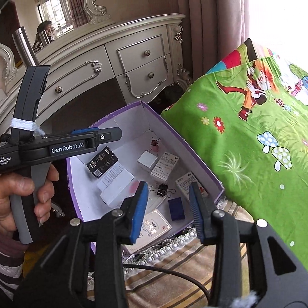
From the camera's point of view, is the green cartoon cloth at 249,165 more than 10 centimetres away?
Yes.
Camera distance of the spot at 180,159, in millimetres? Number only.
338
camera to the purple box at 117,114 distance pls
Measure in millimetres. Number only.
366
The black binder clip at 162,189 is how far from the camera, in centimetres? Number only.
32.4
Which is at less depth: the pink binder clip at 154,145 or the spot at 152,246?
spot at 152,246
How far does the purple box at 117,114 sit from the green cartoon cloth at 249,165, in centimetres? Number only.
33.0
